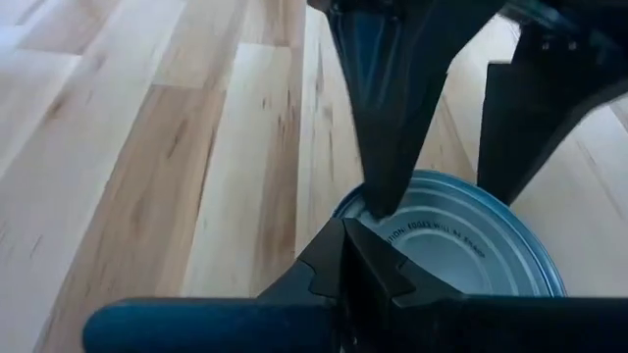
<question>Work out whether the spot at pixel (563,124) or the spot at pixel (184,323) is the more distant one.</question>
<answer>The spot at pixel (563,124)</answer>
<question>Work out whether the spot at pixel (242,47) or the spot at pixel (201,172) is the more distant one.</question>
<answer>The spot at pixel (242,47)</answer>
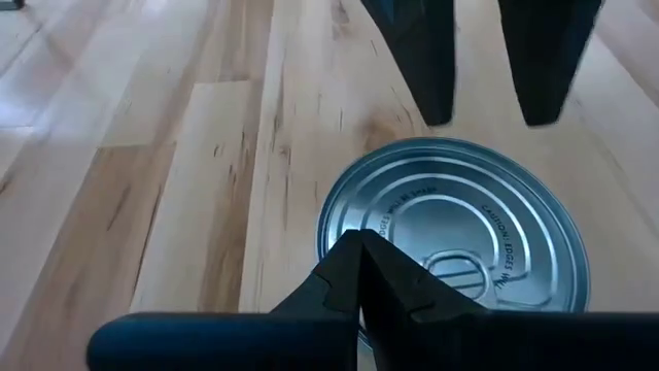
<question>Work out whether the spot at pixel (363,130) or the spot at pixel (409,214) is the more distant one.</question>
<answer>The spot at pixel (363,130)</answer>
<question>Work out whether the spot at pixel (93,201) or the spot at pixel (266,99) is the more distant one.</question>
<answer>The spot at pixel (266,99)</answer>
